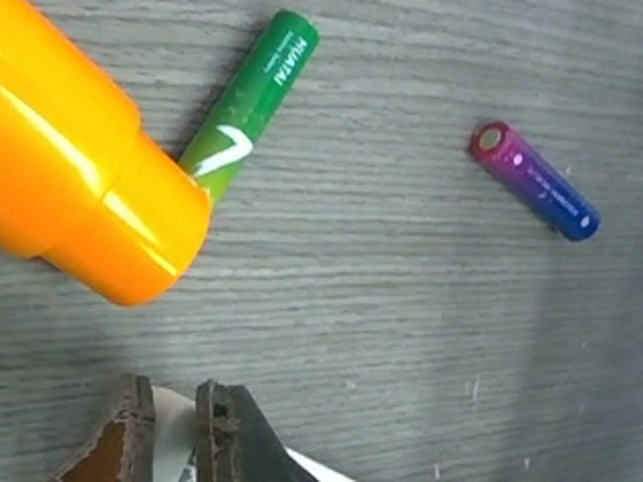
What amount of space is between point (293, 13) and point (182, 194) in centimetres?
5.0

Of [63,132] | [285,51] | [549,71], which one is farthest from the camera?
[549,71]

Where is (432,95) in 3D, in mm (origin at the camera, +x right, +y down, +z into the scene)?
(24, -33, 205)

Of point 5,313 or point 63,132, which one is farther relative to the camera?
point 5,313

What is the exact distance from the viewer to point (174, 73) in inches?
6.41

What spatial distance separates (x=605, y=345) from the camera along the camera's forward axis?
0.257 meters

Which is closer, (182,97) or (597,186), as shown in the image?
(182,97)

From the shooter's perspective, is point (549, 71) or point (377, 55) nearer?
point (377, 55)

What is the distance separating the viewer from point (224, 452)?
0.347ft

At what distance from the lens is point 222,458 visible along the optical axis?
4.08 inches

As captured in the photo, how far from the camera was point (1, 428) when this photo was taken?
14.6 centimetres

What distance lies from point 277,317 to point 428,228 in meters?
0.046

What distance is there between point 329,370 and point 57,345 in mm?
65

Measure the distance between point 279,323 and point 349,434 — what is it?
0.034 metres

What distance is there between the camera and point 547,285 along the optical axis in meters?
0.238

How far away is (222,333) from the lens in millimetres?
174

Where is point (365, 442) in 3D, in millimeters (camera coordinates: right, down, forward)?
(10, 47, 202)

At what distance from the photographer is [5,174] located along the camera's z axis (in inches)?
4.63

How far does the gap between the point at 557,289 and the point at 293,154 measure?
3.74 inches

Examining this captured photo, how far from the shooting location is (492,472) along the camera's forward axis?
231 mm

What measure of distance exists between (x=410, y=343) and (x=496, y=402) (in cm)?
3.7

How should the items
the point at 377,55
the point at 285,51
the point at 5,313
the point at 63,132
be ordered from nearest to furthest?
the point at 63,132
the point at 5,313
the point at 285,51
the point at 377,55

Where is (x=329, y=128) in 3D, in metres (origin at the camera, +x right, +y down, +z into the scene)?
(0.001, -0.024, 0.187)
